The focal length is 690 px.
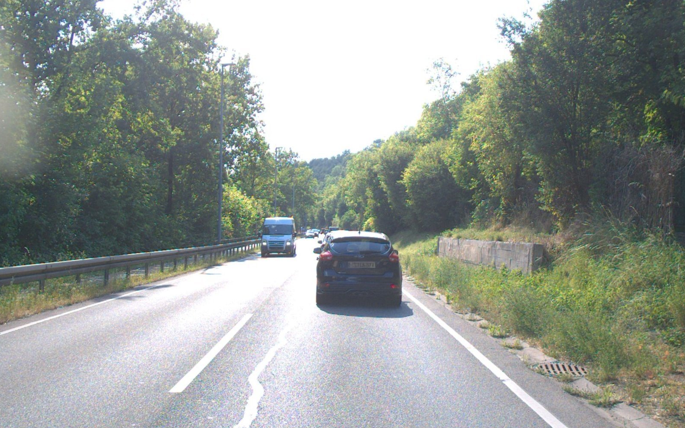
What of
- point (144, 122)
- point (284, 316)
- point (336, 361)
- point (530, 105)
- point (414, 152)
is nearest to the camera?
point (336, 361)

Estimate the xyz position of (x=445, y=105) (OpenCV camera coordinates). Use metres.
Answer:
(7.80, -7.81, 52.35)

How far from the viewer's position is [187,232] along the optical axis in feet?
137

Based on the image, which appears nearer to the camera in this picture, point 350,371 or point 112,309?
point 350,371

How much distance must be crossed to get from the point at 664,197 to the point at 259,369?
9310 millimetres

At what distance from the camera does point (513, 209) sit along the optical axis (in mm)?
27408

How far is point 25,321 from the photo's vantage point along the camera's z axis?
1144 centimetres

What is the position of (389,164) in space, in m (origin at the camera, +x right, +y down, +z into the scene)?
(3.61, -3.60, 53.40)

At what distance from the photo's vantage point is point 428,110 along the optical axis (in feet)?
171

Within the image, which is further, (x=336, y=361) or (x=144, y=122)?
(x=144, y=122)

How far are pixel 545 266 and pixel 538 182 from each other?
825 cm

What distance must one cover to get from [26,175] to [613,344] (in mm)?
18391

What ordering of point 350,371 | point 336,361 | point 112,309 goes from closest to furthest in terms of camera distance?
point 350,371
point 336,361
point 112,309

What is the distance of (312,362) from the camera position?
25.9 feet

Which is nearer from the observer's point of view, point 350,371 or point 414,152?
point 350,371

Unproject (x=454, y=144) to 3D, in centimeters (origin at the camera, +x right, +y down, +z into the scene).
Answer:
(615, -362, 3787)

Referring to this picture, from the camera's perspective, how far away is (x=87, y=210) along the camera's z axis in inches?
1095

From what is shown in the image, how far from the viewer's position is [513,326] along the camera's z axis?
10.8 m

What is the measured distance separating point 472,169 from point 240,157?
81.8 feet

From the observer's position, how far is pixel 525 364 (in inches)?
312

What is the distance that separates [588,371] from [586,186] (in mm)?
10266

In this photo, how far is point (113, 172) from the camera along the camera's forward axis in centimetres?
2685

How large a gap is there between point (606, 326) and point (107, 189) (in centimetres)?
2112
